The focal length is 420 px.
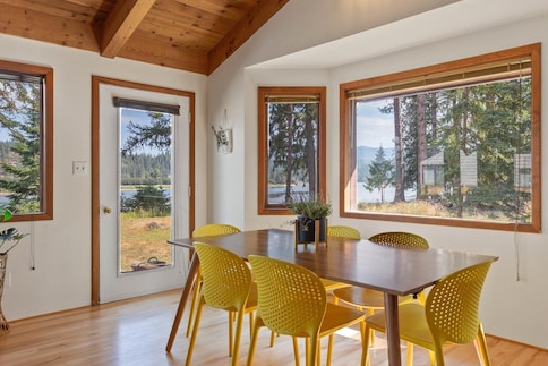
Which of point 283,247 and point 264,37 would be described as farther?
point 264,37

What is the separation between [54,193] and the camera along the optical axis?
3687 mm

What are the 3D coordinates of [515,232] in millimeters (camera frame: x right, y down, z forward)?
(1698, 350, 2790)

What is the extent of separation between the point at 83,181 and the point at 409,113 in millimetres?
2951

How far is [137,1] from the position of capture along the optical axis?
10.7 ft

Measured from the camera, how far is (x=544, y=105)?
266 cm

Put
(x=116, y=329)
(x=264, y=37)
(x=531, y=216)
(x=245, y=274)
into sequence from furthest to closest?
(x=264, y=37), (x=116, y=329), (x=531, y=216), (x=245, y=274)

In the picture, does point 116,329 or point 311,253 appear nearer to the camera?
point 311,253

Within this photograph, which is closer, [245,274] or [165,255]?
[245,274]

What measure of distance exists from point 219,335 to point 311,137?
211 centimetres

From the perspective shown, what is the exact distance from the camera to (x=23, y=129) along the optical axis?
3.60m

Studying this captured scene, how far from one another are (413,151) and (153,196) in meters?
2.57

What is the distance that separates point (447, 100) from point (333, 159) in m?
1.22

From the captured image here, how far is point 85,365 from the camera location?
8.66 ft

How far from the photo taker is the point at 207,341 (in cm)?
294

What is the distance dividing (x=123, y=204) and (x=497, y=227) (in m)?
3.28

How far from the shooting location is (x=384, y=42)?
3.33m

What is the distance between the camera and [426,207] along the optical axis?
3.41 metres

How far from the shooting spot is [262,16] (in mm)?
4037

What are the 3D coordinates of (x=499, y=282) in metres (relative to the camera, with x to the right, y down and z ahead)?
(1.62, 0.72, 2.86)

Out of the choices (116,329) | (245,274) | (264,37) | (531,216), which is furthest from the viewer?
(264,37)

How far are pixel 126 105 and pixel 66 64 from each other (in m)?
0.59

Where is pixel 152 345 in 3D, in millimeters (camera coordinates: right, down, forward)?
(-833, 1118, 2923)
